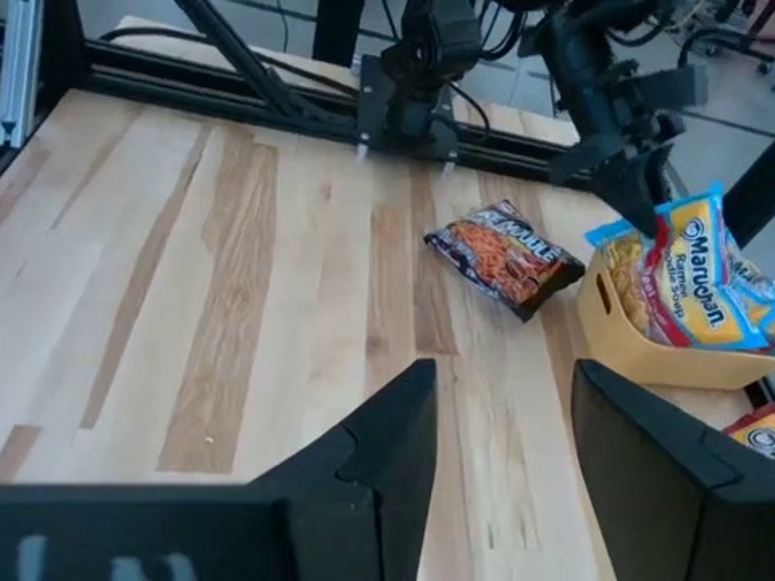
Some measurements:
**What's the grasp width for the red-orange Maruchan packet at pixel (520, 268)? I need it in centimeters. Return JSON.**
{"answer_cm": 11.9}

